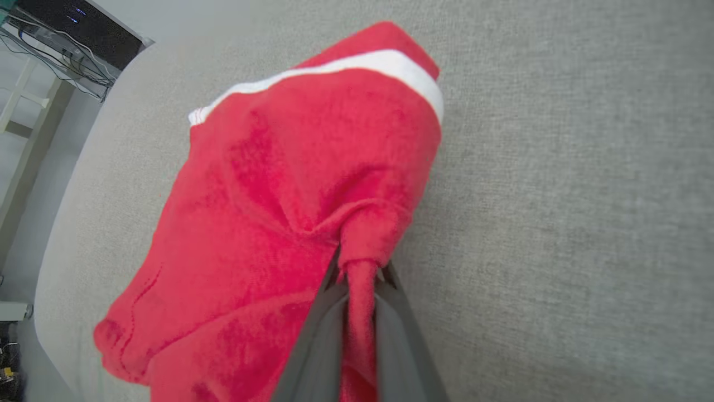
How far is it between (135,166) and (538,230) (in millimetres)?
354

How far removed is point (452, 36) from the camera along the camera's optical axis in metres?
0.16

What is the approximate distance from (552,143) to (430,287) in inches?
3.52

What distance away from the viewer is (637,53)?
0.387ft

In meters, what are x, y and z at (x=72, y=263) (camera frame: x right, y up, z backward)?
(-0.330, -0.047, -0.305)

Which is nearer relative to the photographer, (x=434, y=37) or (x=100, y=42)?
(x=434, y=37)

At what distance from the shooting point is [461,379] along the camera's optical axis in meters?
0.12

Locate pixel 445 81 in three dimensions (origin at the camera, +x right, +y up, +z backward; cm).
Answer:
(5.0, 8.0, -15.5)

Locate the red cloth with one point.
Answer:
(289, 223)

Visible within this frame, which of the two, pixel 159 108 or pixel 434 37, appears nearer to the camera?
pixel 434 37

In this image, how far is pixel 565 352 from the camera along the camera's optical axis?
0.11 m

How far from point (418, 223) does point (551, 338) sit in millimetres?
75

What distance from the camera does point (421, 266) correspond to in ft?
0.46

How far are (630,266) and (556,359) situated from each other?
0.05 meters

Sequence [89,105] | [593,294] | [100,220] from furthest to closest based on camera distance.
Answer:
[89,105], [100,220], [593,294]

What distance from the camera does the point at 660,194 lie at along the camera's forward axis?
10.5cm

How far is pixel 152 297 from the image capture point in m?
0.15

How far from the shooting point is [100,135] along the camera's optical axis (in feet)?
1.21
